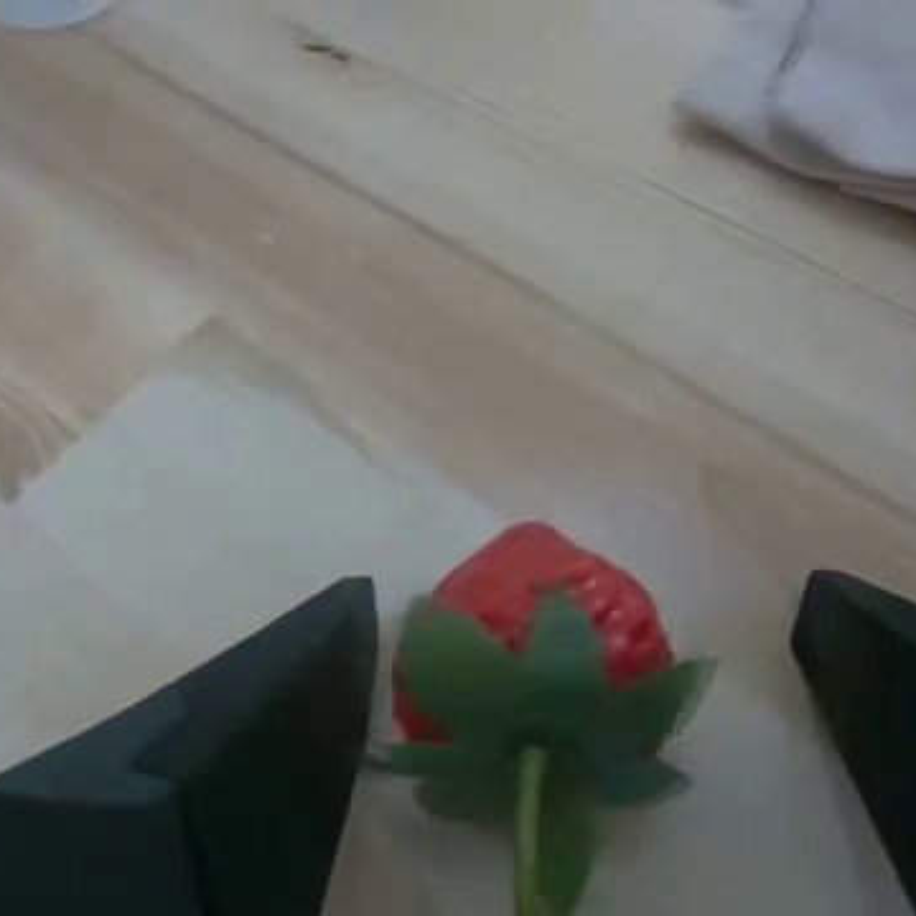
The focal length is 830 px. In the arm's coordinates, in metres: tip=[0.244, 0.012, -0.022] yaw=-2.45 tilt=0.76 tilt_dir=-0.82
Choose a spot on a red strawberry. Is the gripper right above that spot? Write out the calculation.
Red strawberry: pixel (527, 624)
Where the gripper would land: (598, 603)
Error right in the image ≈ -0.009 m
Error up in the image ≈ -0.007 m
Image right, in the arm's axes = (cos(yaw), sin(yaw)) = (cos(-2.45), sin(-2.45)) = (-0.770, -0.638)
Image up, in the arm's axes = (-sin(yaw), cos(yaw)) = (0.638, -0.770)
Move = error right × image right + error up × image up = -0.009 × (-0.770, -0.638) + (-0.007) × (0.638, -0.770) = (0.002, 0.011) m
New position = tip + move = (0.244, 0.012) + (0.002, 0.011) = (0.246, 0.023) m
Distance to move = √(0.002² + 0.011²) = 0.011 m
Lined up (within 0.02 m)? 0.011 < 0.02, so yes
